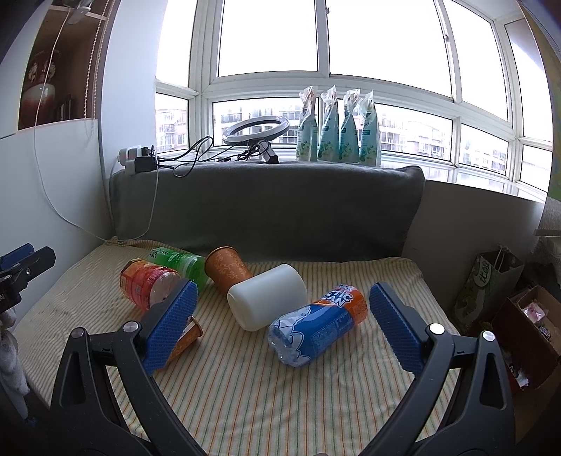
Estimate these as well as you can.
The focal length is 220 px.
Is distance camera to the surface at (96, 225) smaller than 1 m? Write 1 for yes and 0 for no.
1

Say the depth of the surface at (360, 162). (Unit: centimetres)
58.5 cm

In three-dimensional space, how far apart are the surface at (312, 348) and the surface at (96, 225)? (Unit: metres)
0.680 m

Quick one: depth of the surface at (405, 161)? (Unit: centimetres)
101.0 cm

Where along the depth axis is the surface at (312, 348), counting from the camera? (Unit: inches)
7.9 in

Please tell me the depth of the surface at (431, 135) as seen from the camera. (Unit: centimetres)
101.5 cm

